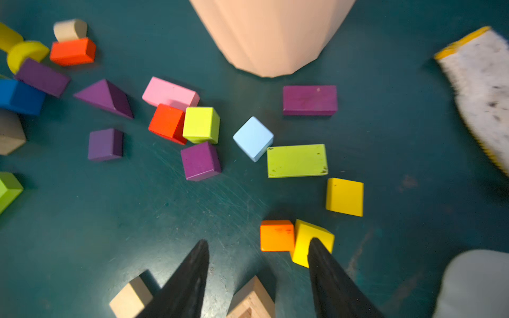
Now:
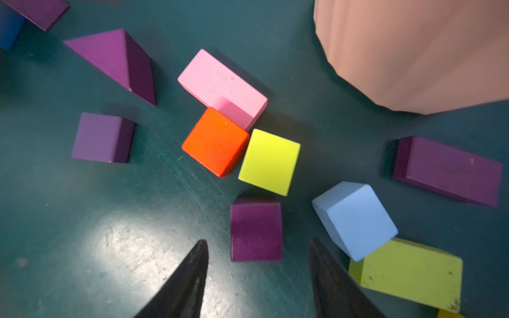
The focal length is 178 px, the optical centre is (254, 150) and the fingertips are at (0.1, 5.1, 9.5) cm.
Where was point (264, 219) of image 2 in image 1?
[200, 151]
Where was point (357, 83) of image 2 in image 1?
[244, 69]
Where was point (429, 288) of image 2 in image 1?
[308, 165]
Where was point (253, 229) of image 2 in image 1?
[195, 158]
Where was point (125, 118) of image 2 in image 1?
[116, 129]
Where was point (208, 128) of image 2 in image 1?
[160, 115]
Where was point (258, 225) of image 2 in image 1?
[197, 156]
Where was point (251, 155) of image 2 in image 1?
[187, 121]
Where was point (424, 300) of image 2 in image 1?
[307, 173]
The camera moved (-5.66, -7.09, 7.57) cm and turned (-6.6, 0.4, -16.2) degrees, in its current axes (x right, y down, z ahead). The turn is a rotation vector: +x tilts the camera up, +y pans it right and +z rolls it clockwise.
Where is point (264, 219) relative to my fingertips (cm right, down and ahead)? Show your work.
Match in image 1: (200, 151)
Lens distortion: small
Without the rotation = (200, 151) rotated by (6.6, -0.4, 16.2) degrees = (203, 115)
Parallax in y = 115 - 219 = -104 px
Pixels from centre = 115 - 150 = -35 px
Depth = (focal length * move down - pixels from centre * move ahead) / parallax = (178 * (-7.09) - (-35) * 7.57) / (-104) = (-1262.02 - (-264.95)) / (-104) = -997.07 / (-104) = 9.6 cm
Right of the camera: about 0.6 cm
Down from the camera: about 3.5 cm
Offset = (right, down, depth) - fingertips = (0.6, 3.5, 9.6) - (0.1, 5.1, 9.5) = (0.5, -1.6, 0.1) cm
Between the fingers? maybe
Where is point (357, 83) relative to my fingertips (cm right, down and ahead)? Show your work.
Match in image 1: (244, 69)
Lens distortion: small
Without the rotation = (244, 69) rotated by (6.6, -0.4, 16.2) degrees = (270, 43)
Parallax in x = 270 - 357 = -87 px
Pixels from centre = 270 - 254 = 16 px
Depth = (focal length * move right - pixels from centre * move ahead) / parallax = (178 * (-5.66) - 16 * 7.57) / (-87) = (-1007.48 - 121.12) / (-87) = -1128.6 / (-87) = 13.0 cm
Right of the camera: about 7.5 cm
Down from the camera: about -4.5 cm
Offset = (right, down, depth) - fingertips = (7.5, -4.5, 13.0) - (0.1, 5.1, 9.5) = (7.4, -9.6, 3.5) cm
Between the fingers? no
